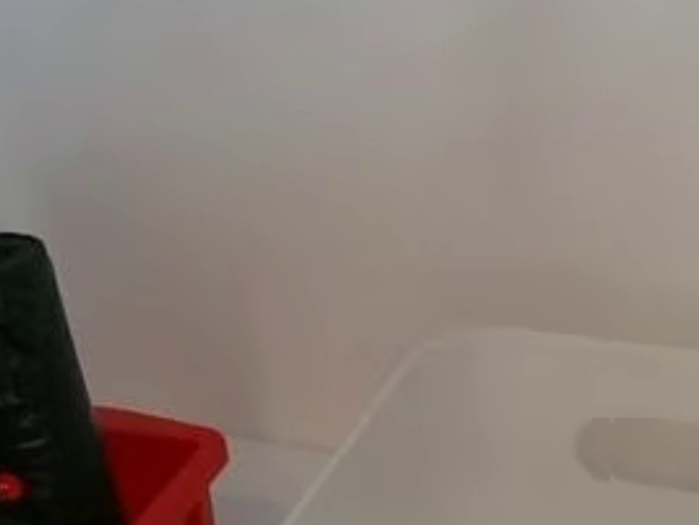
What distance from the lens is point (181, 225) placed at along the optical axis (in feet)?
1.624

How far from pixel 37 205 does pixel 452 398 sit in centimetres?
24.7

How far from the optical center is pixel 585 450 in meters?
0.374

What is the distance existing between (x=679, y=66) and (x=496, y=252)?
0.109 metres

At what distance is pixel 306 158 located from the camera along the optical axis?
17.86 inches

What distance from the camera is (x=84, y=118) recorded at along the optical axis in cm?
49.0

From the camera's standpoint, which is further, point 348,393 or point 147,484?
point 348,393

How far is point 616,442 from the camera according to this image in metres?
0.370

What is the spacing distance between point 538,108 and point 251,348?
19.0 cm

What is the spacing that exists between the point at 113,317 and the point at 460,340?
22.4 centimetres

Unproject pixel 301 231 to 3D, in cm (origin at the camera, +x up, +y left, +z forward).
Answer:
(1.3, 2.0, 47.1)

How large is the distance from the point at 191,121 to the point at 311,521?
228 mm

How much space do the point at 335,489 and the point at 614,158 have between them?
7.07 inches

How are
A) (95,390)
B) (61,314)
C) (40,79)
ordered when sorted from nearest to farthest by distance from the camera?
(61,314), (40,79), (95,390)

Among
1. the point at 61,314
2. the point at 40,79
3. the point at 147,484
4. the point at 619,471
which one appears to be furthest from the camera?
the point at 40,79

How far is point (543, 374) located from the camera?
370 millimetres

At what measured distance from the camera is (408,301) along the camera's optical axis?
0.464m

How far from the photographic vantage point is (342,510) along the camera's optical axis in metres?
0.310

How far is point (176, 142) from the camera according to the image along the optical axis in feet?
1.564

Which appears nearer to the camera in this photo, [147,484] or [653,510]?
[653,510]

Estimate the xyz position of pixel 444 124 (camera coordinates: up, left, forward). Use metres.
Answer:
(0.055, -0.039, 0.422)

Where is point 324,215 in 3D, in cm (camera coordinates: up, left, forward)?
(2.0, 0.9, 46.2)

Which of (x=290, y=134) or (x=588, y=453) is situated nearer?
(x=588, y=453)
